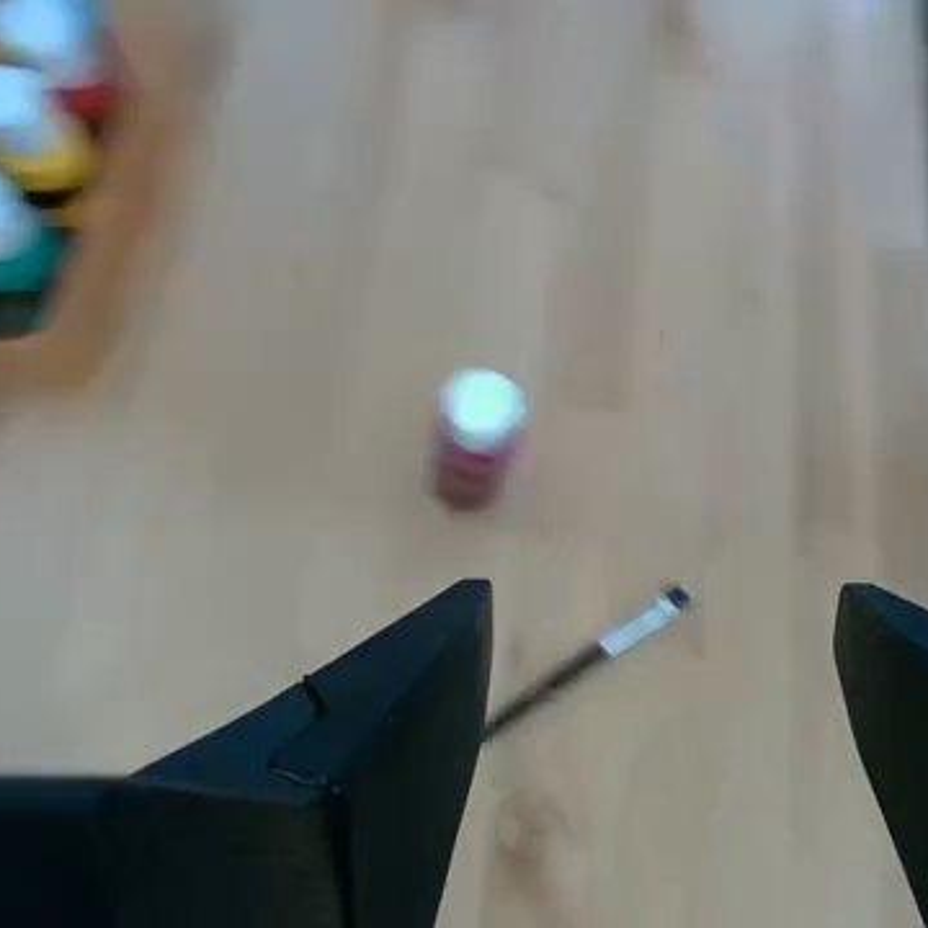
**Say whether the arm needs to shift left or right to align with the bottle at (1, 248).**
Left, that's it.

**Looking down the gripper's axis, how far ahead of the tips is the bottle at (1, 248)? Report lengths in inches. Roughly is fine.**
Still 9 in.

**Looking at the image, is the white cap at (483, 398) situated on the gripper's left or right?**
The answer is left.

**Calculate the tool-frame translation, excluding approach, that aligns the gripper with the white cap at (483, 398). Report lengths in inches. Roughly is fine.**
The gripper should go 2 in to the left and 1 in down.

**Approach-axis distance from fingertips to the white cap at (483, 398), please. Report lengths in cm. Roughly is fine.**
I'd say 21 cm.

